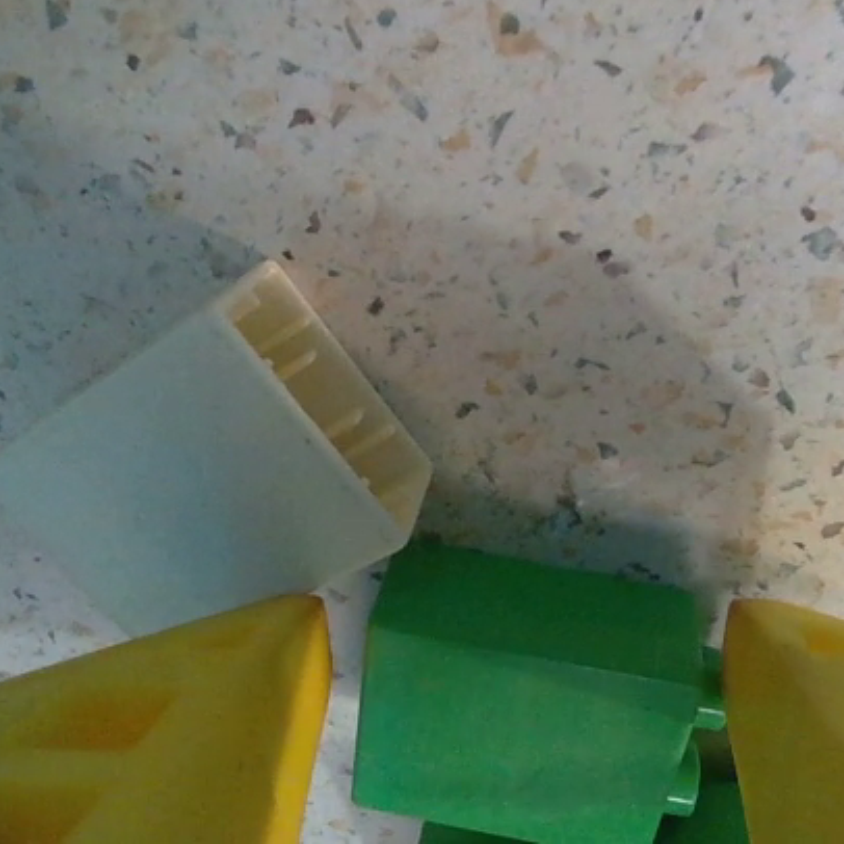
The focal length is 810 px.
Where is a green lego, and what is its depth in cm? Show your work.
Pixel: (537, 697)
Edge pixels: (365, 671), (690, 731)
Size in pixels = sqrt((690 - 365)^2 + (731 - 671)^2) = 330 px
True size: about 3.8 cm
Depth = focal length * true size / size in pixels = 810 * 3.8 / 330 = 9.3 cm
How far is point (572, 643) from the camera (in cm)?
9.3
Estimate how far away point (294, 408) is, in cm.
8.0
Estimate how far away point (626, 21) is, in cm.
7.6
